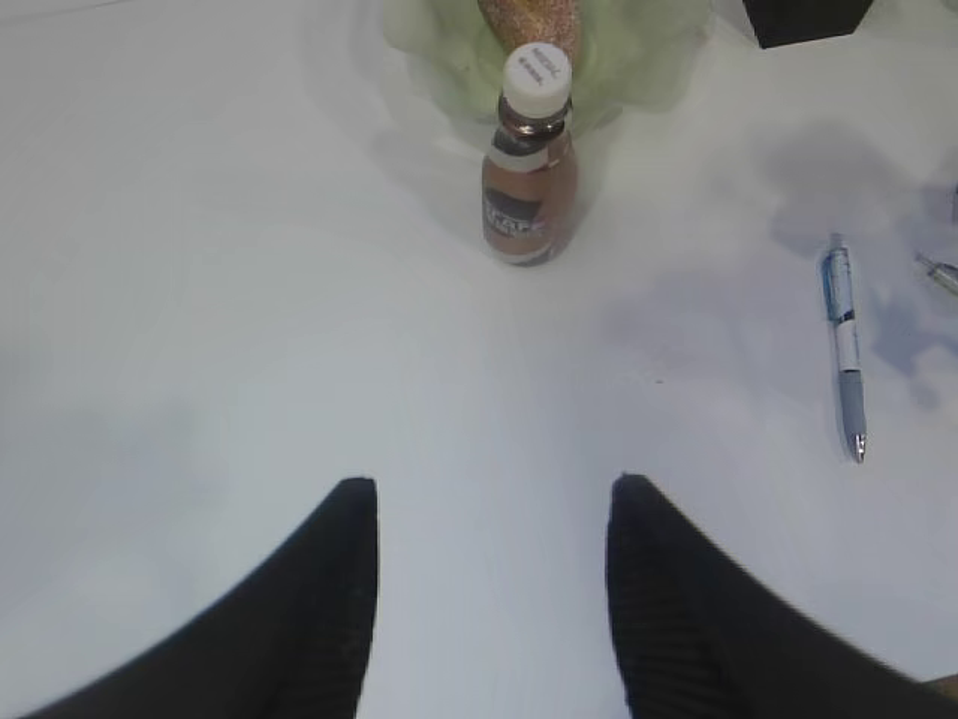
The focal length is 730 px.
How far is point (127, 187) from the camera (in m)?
0.517
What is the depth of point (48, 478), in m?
0.452
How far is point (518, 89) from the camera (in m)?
0.344
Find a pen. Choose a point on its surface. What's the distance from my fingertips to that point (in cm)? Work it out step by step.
Where the fingertips would meet: pixel (493, 529), depth ≈ 12.0 cm
Pen: pixel (836, 265), depth ≈ 47.7 cm
Forward = object depth − fingertip depth = 47.7 − 12.0 = 35.7 cm
Right of the fingertips ≈ 22.7 cm
Down from the fingertips ≈ -7.7 cm
Total distance = √(forward² + right² + down²) = √(35.7² + 22.7² + (-7.7)²) = 43.0 cm
